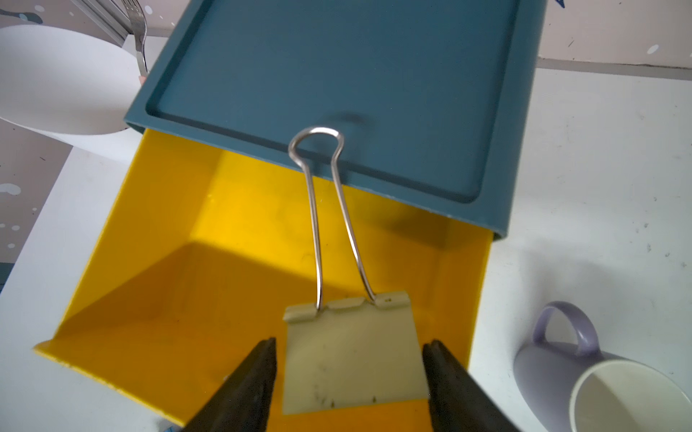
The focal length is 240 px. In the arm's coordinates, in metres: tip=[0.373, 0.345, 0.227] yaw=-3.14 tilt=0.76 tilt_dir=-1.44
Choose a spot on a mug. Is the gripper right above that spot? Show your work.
Mug: at (606, 405)
Spot straight below the gripper: (348, 352)
Gap right in the image ~ 0.212 m
Gap up in the image ~ -0.068 m
Image right, in the arm's axes = (cos(yaw), sin(yaw)) = (cos(-3.14), sin(-3.14)) = (-1.000, -0.002)
Image up, in the arm's axes = (-sin(yaw), cos(yaw)) = (0.002, -1.000)
Move = gap right * image right + gap up * image up = 0.212 * (-1.000, -0.002) + (-0.068) * (0.002, -1.000) = (-0.212, 0.068) m
Goal = tip + move = (0.373, 0.345) + (-0.212, 0.068) = (0.161, 0.413) m
Distance to move = sqrt((-0.212)**2 + 0.068**2) = 0.223 m
Lined up (within 0.02 m)? 0.223 >= 0.02, so no
